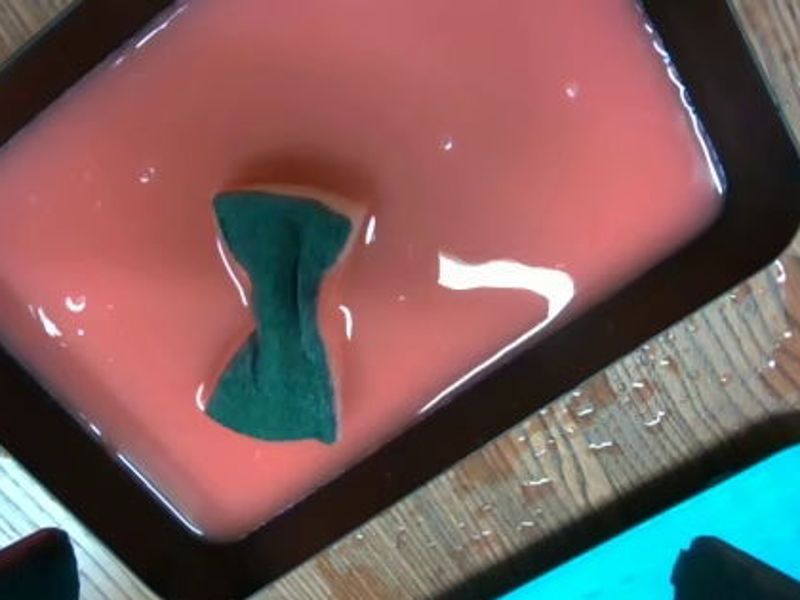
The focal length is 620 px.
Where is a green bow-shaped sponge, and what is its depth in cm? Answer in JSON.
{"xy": [282, 315], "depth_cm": 21.4}
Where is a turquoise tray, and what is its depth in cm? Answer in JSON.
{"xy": [776, 524], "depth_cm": 28.3}
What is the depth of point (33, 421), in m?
0.227
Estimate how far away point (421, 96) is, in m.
0.214
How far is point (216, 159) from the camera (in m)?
0.217
